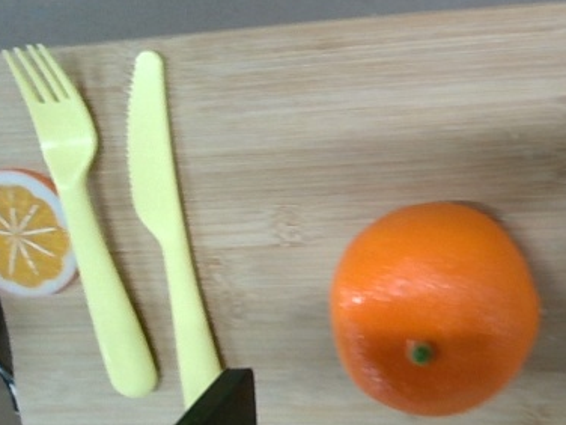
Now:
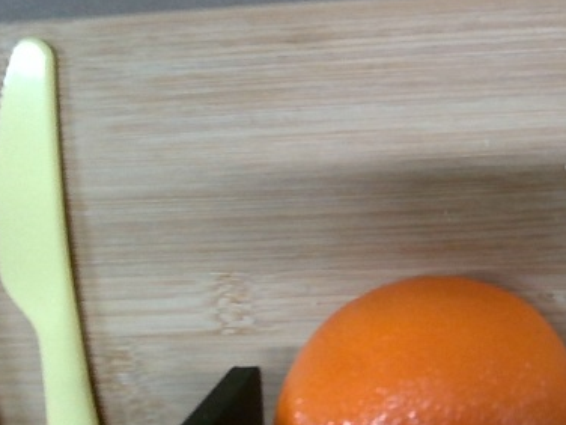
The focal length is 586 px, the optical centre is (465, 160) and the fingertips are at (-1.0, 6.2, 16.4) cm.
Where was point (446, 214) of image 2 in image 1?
[426, 163]
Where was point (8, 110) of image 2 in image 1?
[136, 100]
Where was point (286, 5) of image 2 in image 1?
[316, 23]
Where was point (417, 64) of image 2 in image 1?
[404, 61]
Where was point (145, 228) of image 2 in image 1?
[227, 176]
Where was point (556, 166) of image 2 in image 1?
[501, 129]
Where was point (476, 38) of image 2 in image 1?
[443, 43]
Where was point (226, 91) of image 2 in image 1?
[277, 82]
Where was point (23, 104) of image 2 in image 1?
[146, 96]
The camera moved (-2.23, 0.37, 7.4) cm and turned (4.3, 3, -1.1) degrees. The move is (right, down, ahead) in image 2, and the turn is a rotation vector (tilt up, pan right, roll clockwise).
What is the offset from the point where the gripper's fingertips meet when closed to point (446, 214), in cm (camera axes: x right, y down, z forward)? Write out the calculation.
Match in image 1: (426, 163)
Lens distortion: small
With the camera's turn undone = (426, 163) rotated by (-4.3, -3, 1.1) degrees = (394, 206)
Parallax in x = 394 - 446 = -52 px
Pixels from centre = 394 - 465 = -71 px
Depth = (focal length · move right - pixels from centre · move ahead) / parallax = (586 · (-2.23) - (-71) · 7.4) / (-52) = (-1306.78 - (-525.4)) / (-52) = -781.38 / (-52) = 15.0 cm
Right of the camera = (x - centre x) · depth / focal length = (446 - 465) · 15.0 / 586 = -0.5 cm
Down from the camera = (y - centre y) · depth / focal length = (214 - 160) · 15.0 / 586 = 1.4 cm
From the fingertips = (right, down, depth) - fingertips = (-0.5, 1.4, 15.0) - (-1.0, 6.2, 16.4) = (0.5, -4.8, -1.4) cm
Would the fingertips close on that exact spot? no
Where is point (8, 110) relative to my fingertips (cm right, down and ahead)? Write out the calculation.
Match in image 1: (136, 100)
Lens distortion: small
With the camera's turn undone = (136, 100) rotated by (-4.3, -3, 1.1) degrees = (97, 136)
Parallax in x = 97 - 8 = 89 px
Pixels from centre = 97 - 465 = -368 px
Depth = (focal length · move right - pixels from centre · move ahead) / parallax = (586 · (-2.23) - (-368) · 7.4) / 89 = (-1306.78 - (-2723.2)) / 89 = 1416.42 / 89 = 15.9 cm
Right of the camera ≈ -12.6 cm
Down from the camera ≈ -1.3 cm
From the fingertips = (right, down, depth) - fingertips = (-12.6, -1.3, 15.9) - (-1.0, 6.2, 16.4) = (-11.6, -7.5, -0.5) cm
Would the fingertips close on that exact spot? no
